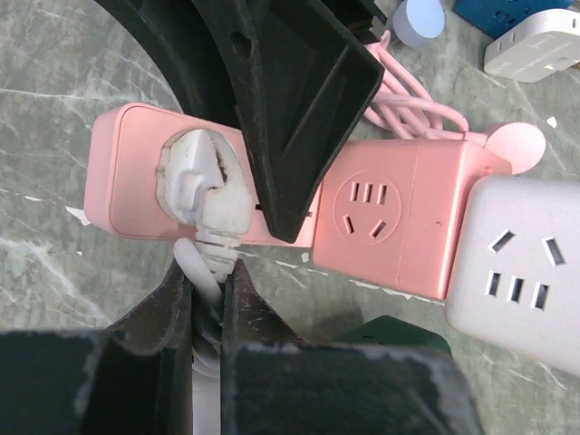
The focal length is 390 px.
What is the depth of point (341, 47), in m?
0.14
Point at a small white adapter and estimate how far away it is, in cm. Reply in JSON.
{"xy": [544, 41], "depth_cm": 27.4}
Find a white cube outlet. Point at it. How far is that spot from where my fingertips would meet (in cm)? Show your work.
Where the fingertips would meet: pixel (217, 266), depth: about 14.9 cm
White cube outlet: pixel (548, 272), depth: about 11.4 cm
Forward = object depth - fingertip depth = 11.4 - 14.9 = -3.5 cm
Right of the fingertips: about 9.9 cm
Down from the fingertips: about -0.2 cm
Straight-line distance = sqrt(forward^2 + right^2 + down^2) = sqrt((-3.5)^2 + 9.9^2 + (-0.2)^2) = 10.5 cm
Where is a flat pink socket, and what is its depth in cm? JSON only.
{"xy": [122, 172], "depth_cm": 12.2}
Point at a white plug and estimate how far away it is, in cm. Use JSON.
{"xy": [199, 177], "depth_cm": 12.2}
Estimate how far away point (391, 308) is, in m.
0.29
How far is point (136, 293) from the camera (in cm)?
27.6
